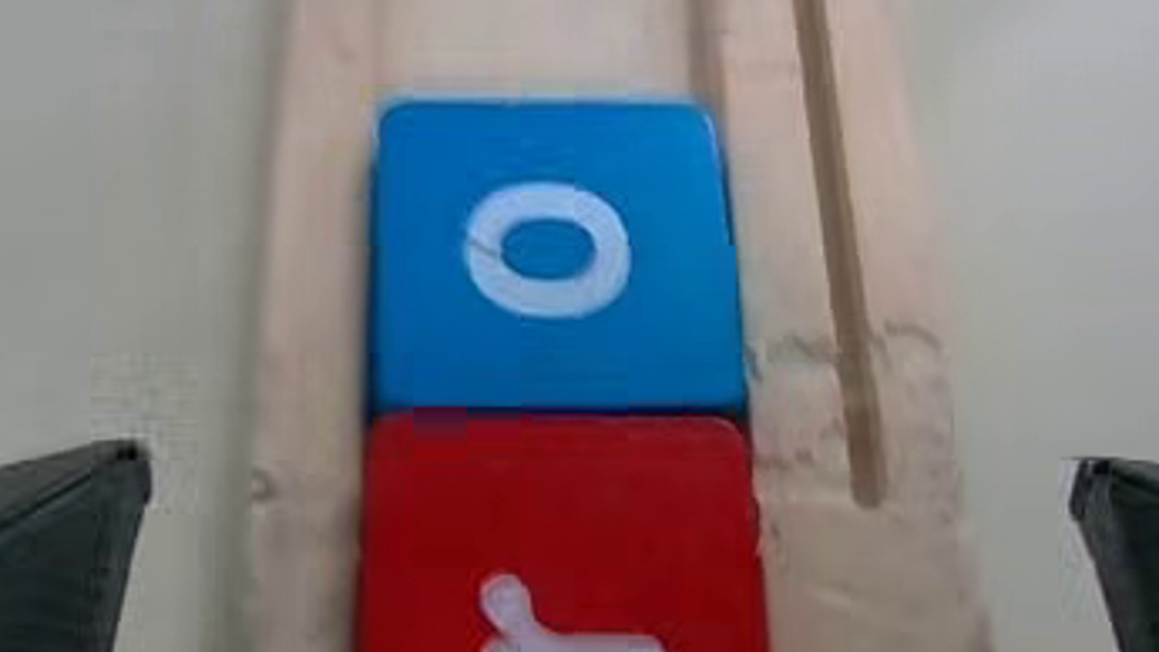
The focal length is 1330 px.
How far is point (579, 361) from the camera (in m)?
0.107
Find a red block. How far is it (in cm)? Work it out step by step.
Location: (562, 606)
Endpoints: (361, 620), (764, 620)
Size in the image = 764 - 361 = 403 px
True size ~ 3.0 cm
Distance = focal length * true size / size in the image = 1330 * 3.0 / 403 = 9.9 cm
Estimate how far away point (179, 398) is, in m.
0.116
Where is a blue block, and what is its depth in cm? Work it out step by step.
Location: (555, 257)
Endpoints: (374, 258), (734, 258)
Size in the image = 734 - 374 = 360 px
True size ~ 3.0 cm
Distance = focal length * true size / size in the image = 1330 * 3.0 / 360 = 11.1 cm
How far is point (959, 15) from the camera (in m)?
0.133
